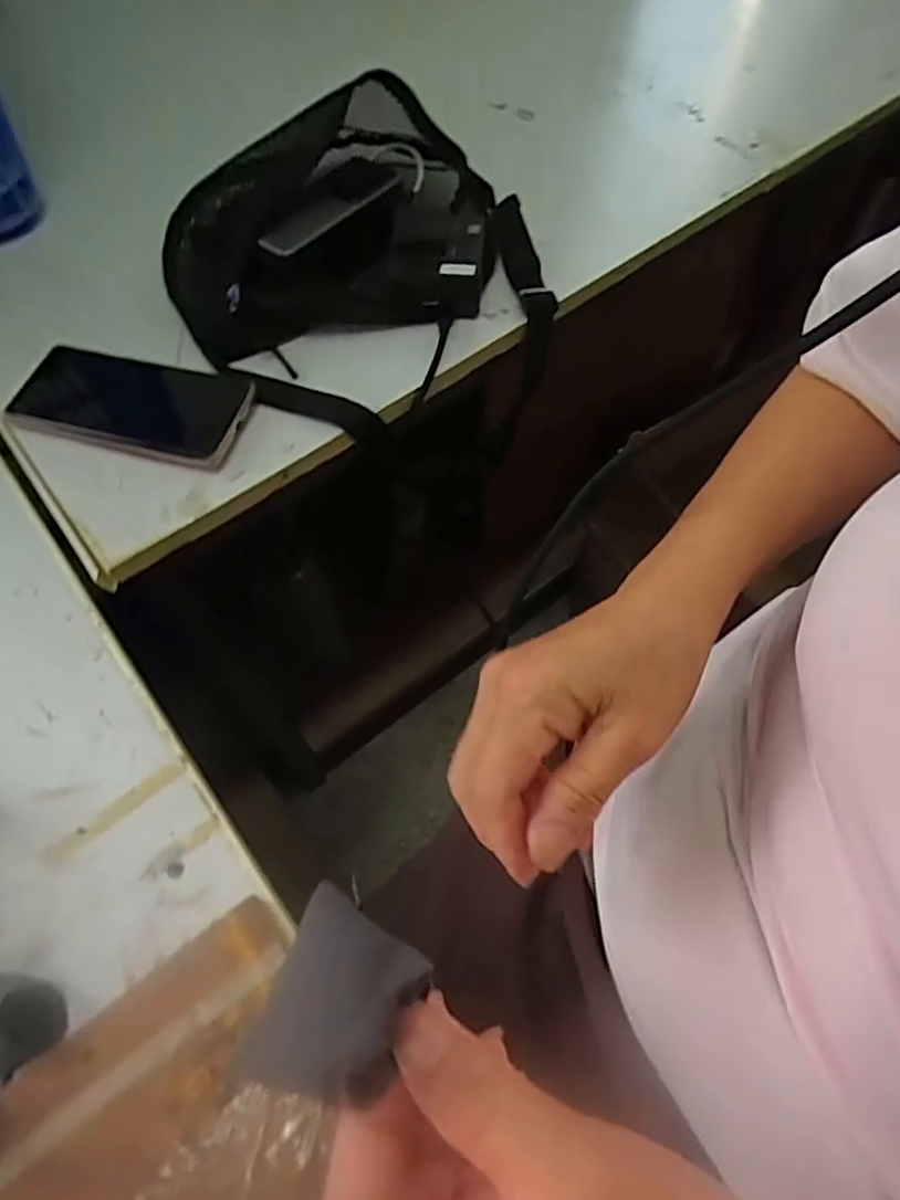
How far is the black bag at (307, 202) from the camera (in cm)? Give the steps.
Edge pixels: (190, 335), (468, 164)
Physical size ≈ 25.0 cm
Size in the image = sqrt((468 - 190)^2 + (335 - 164)^2) = 326 px
Focal length ≈ 660 px
Depth = focal length * physical size / size in the image = 660 * 25.0 / 326 = 50.6 cm
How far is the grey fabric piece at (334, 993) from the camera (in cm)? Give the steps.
Edge pixels: (337, 887), (247, 1081)
Physical size ≈ 5.0 cm
Size in the image = sqrt((337 - 247)^2 + (1081 - 887)^2) = 214 px
Depth = focal length * physical size / size in the image = 660 * 5.0 / 214 = 15.4 cm
